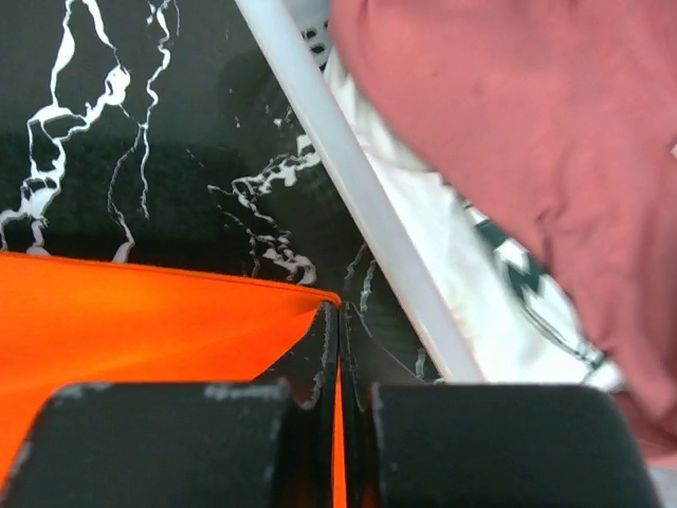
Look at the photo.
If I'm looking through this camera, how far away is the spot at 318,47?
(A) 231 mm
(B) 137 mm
A
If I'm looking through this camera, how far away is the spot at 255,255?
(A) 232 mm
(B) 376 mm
A
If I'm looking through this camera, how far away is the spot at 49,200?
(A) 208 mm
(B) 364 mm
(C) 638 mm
A
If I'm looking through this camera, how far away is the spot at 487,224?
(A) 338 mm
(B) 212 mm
B
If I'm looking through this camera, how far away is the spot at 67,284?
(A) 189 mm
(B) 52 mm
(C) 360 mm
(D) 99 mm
A
